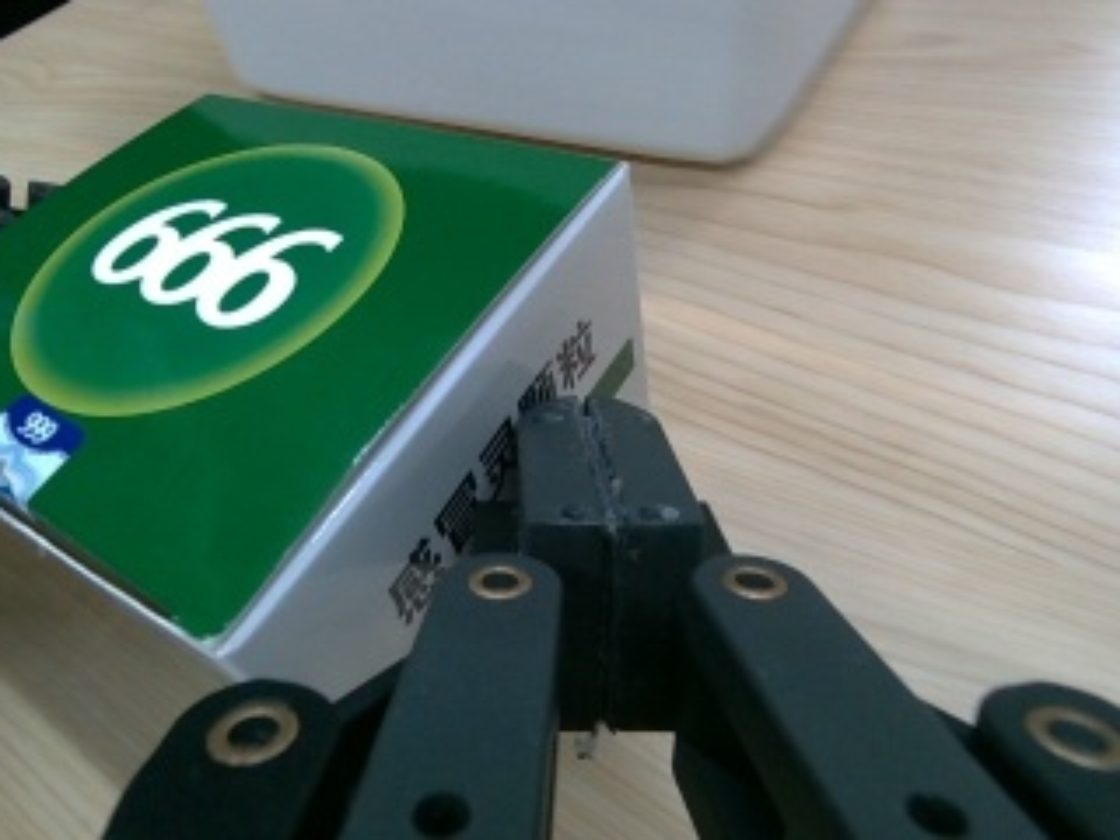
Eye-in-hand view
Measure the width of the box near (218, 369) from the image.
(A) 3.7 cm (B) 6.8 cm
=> B
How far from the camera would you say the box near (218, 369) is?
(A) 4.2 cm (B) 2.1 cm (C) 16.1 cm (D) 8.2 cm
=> D
